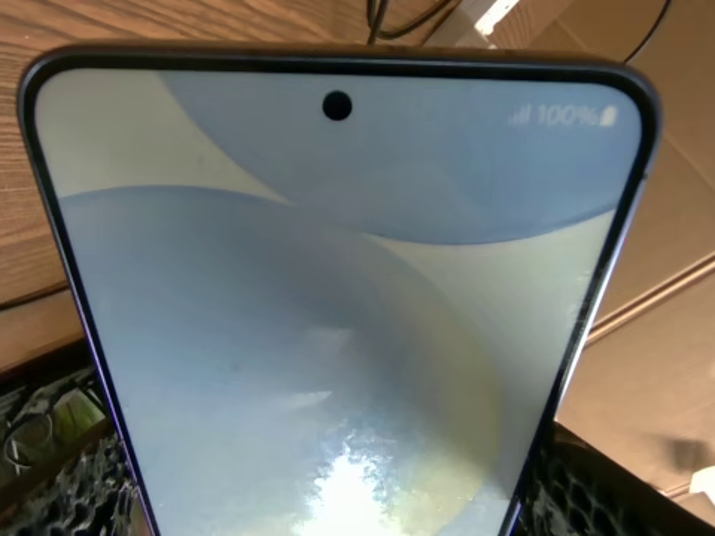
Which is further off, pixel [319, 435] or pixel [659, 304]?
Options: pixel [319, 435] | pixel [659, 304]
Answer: pixel [659, 304]
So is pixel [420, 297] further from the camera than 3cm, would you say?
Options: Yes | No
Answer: Yes
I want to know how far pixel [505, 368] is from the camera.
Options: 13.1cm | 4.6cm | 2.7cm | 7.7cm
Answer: 7.7cm
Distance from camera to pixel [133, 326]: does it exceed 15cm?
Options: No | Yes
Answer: No
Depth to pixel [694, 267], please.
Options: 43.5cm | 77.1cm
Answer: 77.1cm
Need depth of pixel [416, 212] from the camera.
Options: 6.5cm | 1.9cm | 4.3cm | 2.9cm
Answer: 6.5cm
